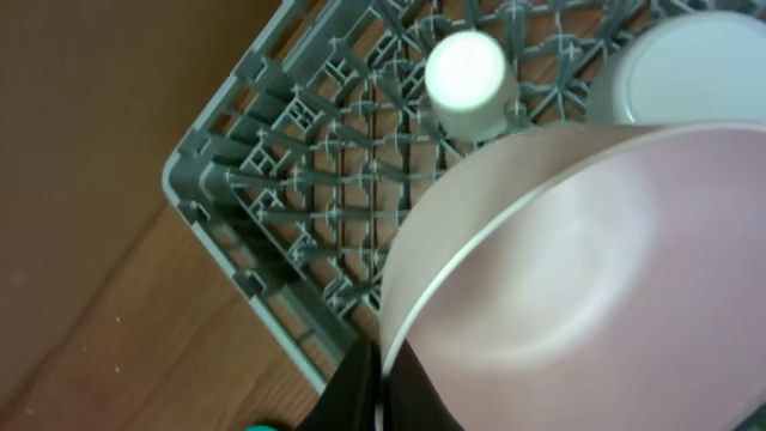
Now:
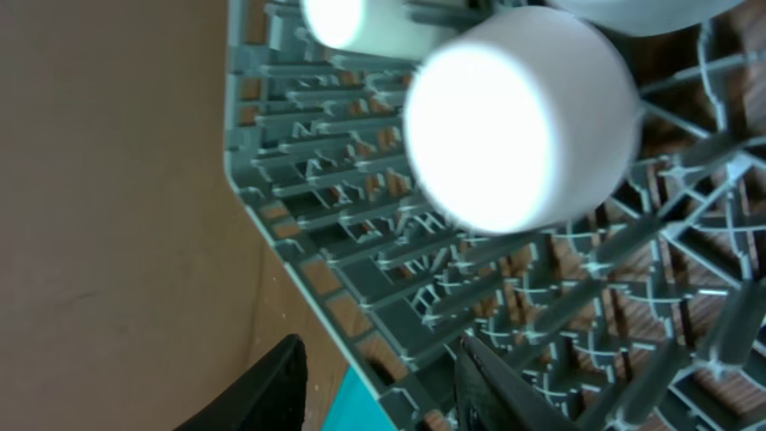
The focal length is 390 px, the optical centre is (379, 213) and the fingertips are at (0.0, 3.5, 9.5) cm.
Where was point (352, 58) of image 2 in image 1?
[424, 117]
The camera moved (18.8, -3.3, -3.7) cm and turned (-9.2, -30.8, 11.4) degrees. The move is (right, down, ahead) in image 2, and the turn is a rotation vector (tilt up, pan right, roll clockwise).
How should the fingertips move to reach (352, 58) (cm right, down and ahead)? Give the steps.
Same point in image 1: (424, 117)
Lens distortion: small
Corrected for the turn = (424, 117) rotated by (9.2, 30.8, -11.4) degrees = (651, -21)
Parallax in x = 651 - 352 = 299 px
Pixels from centre = 651 - 379 = 272 px
Depth = (focal length · move right - pixels from centre · move ahead) / parallax = (390 · 18.8 - 272 · (-3.7)) / 299 = (7332 - (-1006.4)) / 299 = 8338.4 / 299 = 27.9 cm
Right of the camera = (x - centre x) · depth / focal length = (352 - 379) · 27.9 / 390 = -1.9 cm
Down from the camera = (y - centre y) · depth / focal length = (58 - 213) · 27.9 / 390 = -11.1 cm
Offset = (right, down, depth) - fingertips = (-1.9, -11.1, 27.9) - (0.0, 3.5, 9.5) = (-1.9, -14.6, 18.4) cm
Would closing now pinch that exact spot? no
